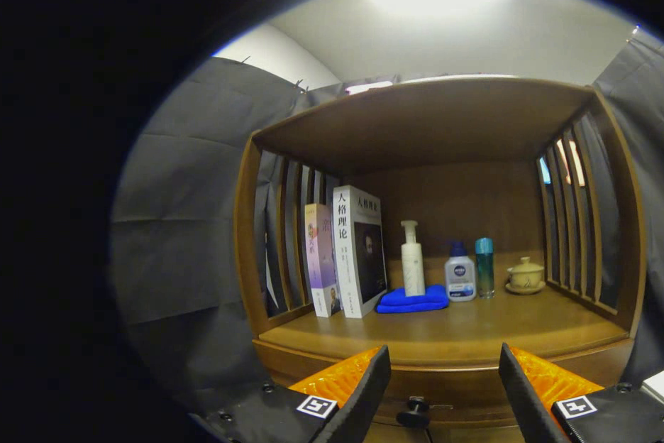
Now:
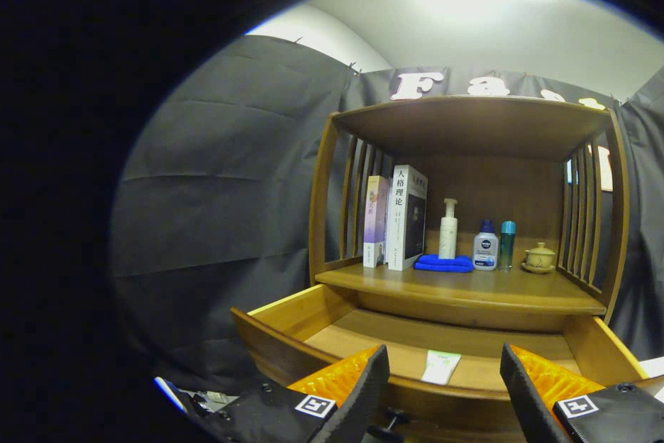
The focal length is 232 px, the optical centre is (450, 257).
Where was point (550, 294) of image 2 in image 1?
[556, 329]
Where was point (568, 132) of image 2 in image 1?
[543, 120]
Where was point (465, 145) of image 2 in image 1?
[418, 153]
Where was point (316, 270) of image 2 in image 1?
[258, 328]
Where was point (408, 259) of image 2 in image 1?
[367, 302]
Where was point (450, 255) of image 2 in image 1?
[419, 289]
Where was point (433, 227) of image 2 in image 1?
[394, 257]
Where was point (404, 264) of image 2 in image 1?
[363, 309]
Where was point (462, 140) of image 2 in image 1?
[413, 147]
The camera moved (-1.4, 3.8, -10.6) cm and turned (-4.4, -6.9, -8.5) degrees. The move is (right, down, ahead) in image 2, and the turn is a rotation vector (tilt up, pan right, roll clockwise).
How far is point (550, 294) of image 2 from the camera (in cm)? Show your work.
Match in image 1: (556, 329)
Lens distortion: too large to triangulate
Estimated depth ≈ 37.4 cm
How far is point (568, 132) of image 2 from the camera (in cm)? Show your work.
Match in image 1: (543, 120)
Lens distortion: too large to triangulate
Estimated depth ≈ 37.4 cm
